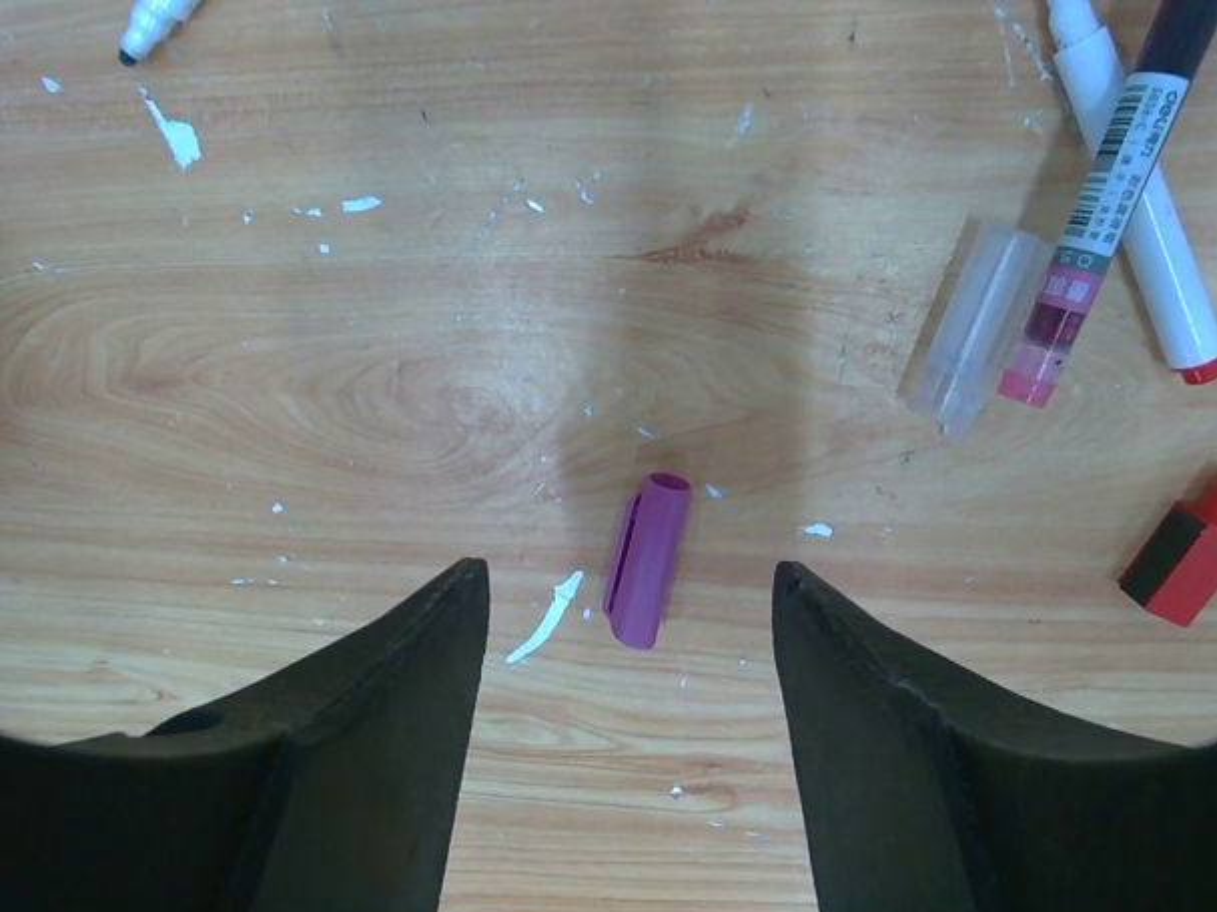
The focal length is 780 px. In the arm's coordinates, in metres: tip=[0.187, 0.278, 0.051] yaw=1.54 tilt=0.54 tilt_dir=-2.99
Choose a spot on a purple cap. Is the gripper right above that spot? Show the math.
Purple cap: at (638, 582)
Spot straight below the gripper: (624, 511)
Offset right in the image ≈ 0.003 m
Offset up in the image ≈ -0.016 m
Image right, in the arm's axes = (cos(yaw), sin(yaw)) = (cos(1.54), sin(1.54)) = (0.031, 1.000)
Image up, in the arm's axes = (-sin(yaw), cos(yaw)) = (-1.000, 0.031)
Move = offset right × image right + offset up × image up = 0.003 × (0.031, 1.000) + (-0.016) × (-1.000, 0.031) = (0.016, 0.003) m
New position = tip + move = (0.187, 0.278) + (0.016, 0.003) = (0.203, 0.281) m
Distance to move = √(0.016² + 0.003²) = 0.016 m
Lined up (within 0.02 m)? 0.016 < 0.02, so yes
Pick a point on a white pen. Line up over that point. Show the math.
White pen: at (135, 49)
Spot straight below the gripper: (624, 511)
Offset right in the image ≈ -0.099 m
Offset up in the image ≈ 0.097 m
Image right, in the arm's axes = (cos(yaw), sin(yaw)) = (cos(1.54), sin(1.54)) = (0.031, 1.000)
Image up, in the arm's axes = (-sin(yaw), cos(yaw)) = (-1.000, 0.031)
Move = offset right × image right + offset up × image up = -0.099 × (0.031, 1.000) + 0.097 × (-1.000, 0.031) = (-0.100, -0.096) m
New position = tip + move = (0.187, 0.278) + (-0.100, -0.096) = (0.087, 0.182) m
Distance to move = √((-0.100)² + (-0.096)²) = 0.139 m
Lined up before moving (within 0.02 m)? 0.139 ≥ 0.02, so no
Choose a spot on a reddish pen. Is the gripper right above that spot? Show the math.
Reddish pen: at (1183, 31)
Spot straight below the gripper: (624, 511)
Offset right in the image ≈ 0.095 m
Offset up in the image ≈ 0.095 m
Image right, in the arm's axes = (cos(yaw), sin(yaw)) = (cos(1.54), sin(1.54)) = (0.031, 1.000)
Image up, in the arm's axes = (-sin(yaw), cos(yaw)) = (-1.000, 0.031)
Move = offset right × image right + offset up × image up = 0.095 × (0.031, 1.000) + 0.095 × (-1.000, 0.031) = (-0.092, 0.098) m
New position = tip + move = (0.187, 0.278) + (-0.092, 0.098) = (0.095, 0.376) m
Distance to move = √((-0.092)² + 0.098²) = 0.134 m
Lined up (within 0.02 m)? 0.134 ≥ 0.02, so no
